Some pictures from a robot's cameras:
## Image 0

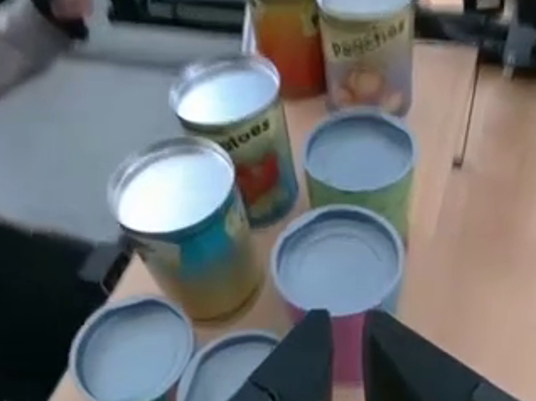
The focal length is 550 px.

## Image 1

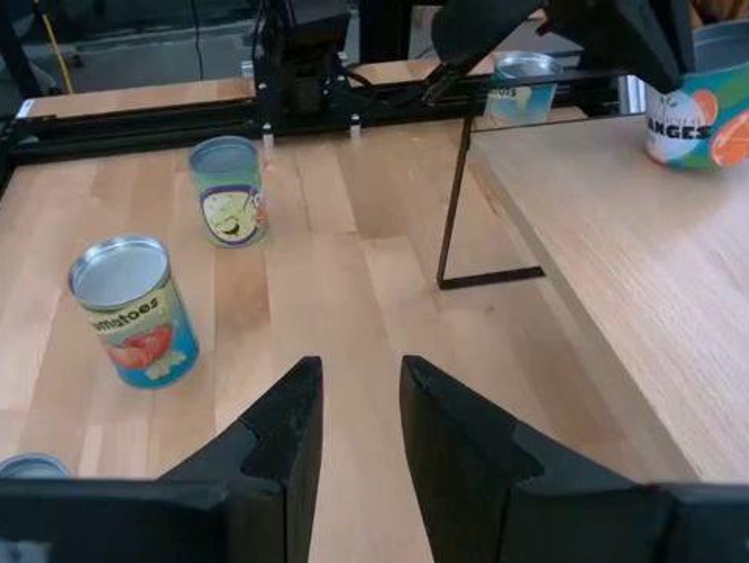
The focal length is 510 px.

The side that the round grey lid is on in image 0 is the left.
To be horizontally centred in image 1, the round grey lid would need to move right.
